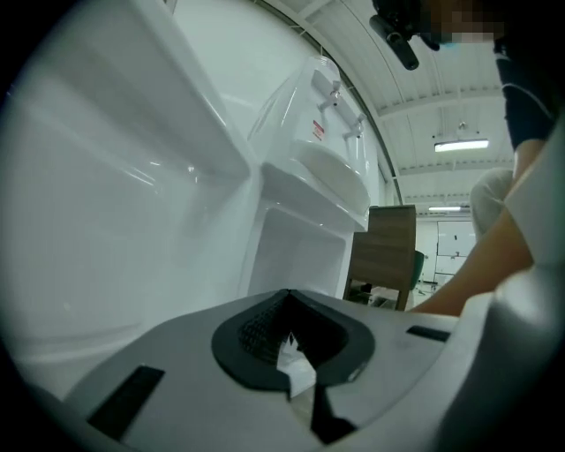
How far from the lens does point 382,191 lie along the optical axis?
3.148 meters

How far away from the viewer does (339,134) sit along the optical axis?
0.303 m

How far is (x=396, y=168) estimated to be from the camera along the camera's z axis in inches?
119.40

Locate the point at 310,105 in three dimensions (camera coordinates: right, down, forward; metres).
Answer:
(0.059, -0.267, 0.233)

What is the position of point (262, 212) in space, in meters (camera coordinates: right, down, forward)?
(-0.027, -0.017, 0.172)

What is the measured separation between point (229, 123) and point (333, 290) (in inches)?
13.99

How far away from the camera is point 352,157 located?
336 mm

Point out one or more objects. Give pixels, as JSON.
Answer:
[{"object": "white scrap", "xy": [296, 369]}]

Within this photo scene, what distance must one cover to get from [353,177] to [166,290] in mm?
264

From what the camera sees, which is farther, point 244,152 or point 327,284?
point 327,284

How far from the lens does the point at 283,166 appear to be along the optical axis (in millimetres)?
145

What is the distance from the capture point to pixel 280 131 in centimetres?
14.5

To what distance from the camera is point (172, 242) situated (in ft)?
0.286

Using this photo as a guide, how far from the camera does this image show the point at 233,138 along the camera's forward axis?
8.7 centimetres

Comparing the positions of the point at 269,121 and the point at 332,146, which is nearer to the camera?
the point at 269,121

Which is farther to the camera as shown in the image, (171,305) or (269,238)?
(269,238)

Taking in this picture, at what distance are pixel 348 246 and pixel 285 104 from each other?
0.326 metres

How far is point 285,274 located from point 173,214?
34.0 centimetres
